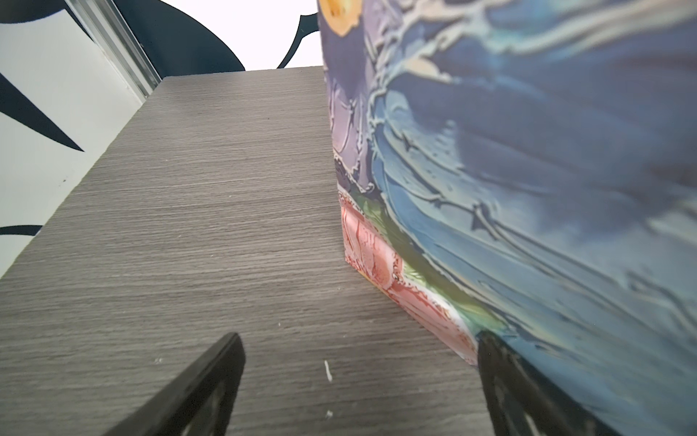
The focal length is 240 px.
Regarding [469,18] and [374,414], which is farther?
[374,414]

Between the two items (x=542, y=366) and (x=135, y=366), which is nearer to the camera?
(x=542, y=366)

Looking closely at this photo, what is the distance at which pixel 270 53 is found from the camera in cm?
40.7

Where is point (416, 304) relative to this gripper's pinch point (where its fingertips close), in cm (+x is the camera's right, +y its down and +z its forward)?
(3.4, -0.3, 3.8)

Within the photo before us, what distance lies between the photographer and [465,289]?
9.3 centimetres

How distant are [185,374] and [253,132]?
0.258 meters

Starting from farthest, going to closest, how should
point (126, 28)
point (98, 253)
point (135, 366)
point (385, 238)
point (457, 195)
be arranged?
point (126, 28) → point (98, 253) → point (135, 366) → point (385, 238) → point (457, 195)

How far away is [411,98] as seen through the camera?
6.8cm

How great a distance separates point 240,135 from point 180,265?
0.154 metres

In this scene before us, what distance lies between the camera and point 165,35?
38.0 cm

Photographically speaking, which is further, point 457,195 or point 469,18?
point 457,195

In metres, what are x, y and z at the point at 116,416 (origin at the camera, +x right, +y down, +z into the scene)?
(-0.128, 0.103, 0.130)

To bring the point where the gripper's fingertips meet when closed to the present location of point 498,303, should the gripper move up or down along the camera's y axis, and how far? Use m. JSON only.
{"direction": "up", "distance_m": 0.021}

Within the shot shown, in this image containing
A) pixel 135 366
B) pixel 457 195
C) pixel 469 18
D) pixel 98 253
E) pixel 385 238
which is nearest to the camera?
pixel 469 18

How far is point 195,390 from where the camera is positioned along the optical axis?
69 mm

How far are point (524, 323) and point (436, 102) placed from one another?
0.071 m

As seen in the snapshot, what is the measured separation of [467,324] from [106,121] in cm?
51.2

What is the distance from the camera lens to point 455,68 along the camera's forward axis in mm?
56

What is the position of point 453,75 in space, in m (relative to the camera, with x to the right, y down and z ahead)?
(0.023, -0.029, 0.056)

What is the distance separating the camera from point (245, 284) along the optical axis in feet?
0.562

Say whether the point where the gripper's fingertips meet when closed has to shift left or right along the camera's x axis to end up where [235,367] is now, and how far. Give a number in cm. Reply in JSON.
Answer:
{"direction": "left", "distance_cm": 4.4}

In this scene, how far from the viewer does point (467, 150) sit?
63mm

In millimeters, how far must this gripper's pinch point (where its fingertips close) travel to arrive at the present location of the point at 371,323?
62

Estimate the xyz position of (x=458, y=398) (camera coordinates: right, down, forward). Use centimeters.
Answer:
(5.5, 9.4, 13.0)

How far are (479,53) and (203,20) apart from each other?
18.68 inches

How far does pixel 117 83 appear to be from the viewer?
371 millimetres

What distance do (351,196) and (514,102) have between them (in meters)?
0.080
